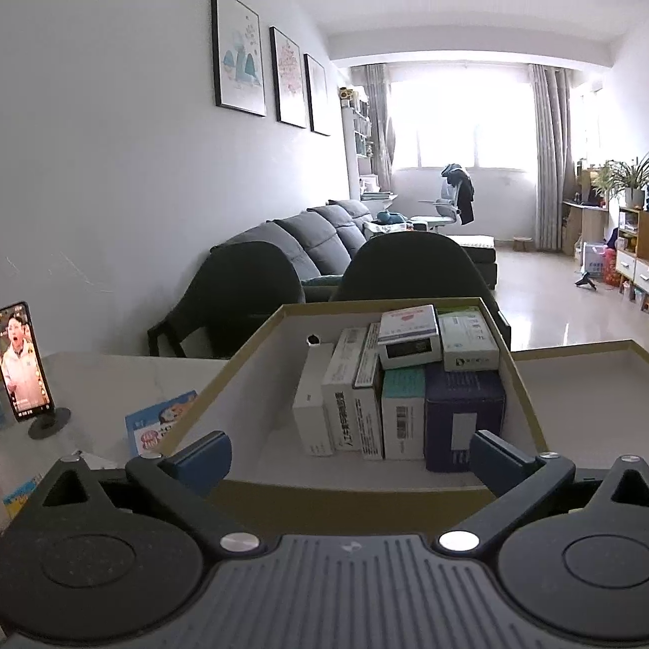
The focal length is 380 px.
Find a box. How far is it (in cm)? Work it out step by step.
Pixel: (409, 341)
Edges: (378, 342), (438, 332)
Apparent span = sqrt((438 - 378)**2 + (342 - 332)**2) = 61 px
Physical span ~ 5.7 cm
Depth = focal length * physical span / apparent span = 380 * 5.7 / 61 = 35.5 cm
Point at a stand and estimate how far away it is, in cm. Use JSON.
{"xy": [46, 424], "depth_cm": 43.1}
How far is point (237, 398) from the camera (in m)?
0.335
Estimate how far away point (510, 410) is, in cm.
27.1
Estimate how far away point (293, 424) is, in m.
0.416
